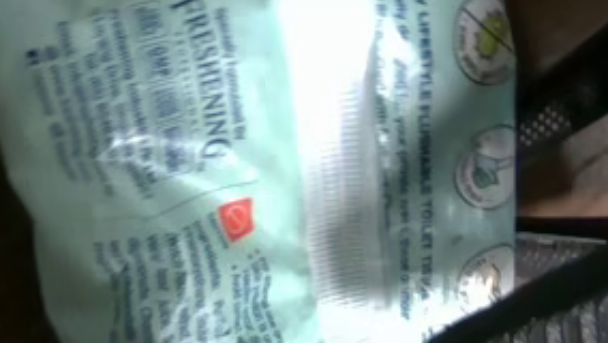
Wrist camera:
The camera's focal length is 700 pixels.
### What's the distance from my viewpoint to the surface at (204,136)?
8.4 cm

### Can you tell how far the pale green wipes packet at (204,179) is from the camera?
8.5 cm

### Find which of the surface at (204,22) and the surface at (585,194) lies farther from the camera.
the surface at (585,194)

### The pale green wipes packet at (204,179) is how far from the surface at (401,191)?
3.1 cm

### How far does the camera sit from the surface at (33,174)?
8.1 cm

### From the camera, how far is the surface at (405,93)?
9.9 cm

### Camera-to-surface at (450,221) range?
10.8 cm

### I'd like the distance from the camera to the surface at (401,191).
10.3 cm

